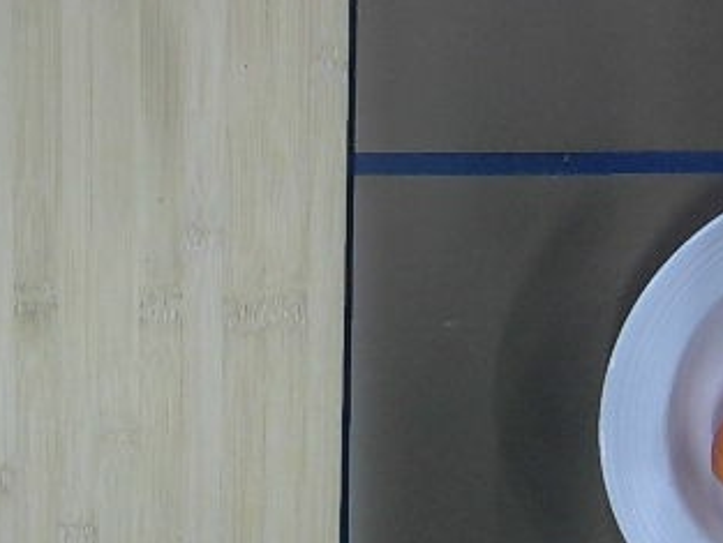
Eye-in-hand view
Estimate depth: the spot at pixel (112, 100). I need it in m. Digits only.
0.477

How far from the camera would you say the spot at pixel (176, 158) is, in m? Digits only.
0.481

Looking at this photo, what's the depth of the spot at pixel (347, 430), in m? Digits only.
0.507

How far into the scene is the spot at pixel (21, 42), counting from the camera, in m? Digits only.
0.472

How far is the spot at pixel (467, 363) located from the spot at pixel (21, 42), in m? Digits only.
0.251

So how far away from us is the spot at pixel (121, 47) in this picture, in m? Digits only.
0.474

I want to know how far the spot at pixel (326, 456) is from the camera. I need it in m. Digits only.
0.500

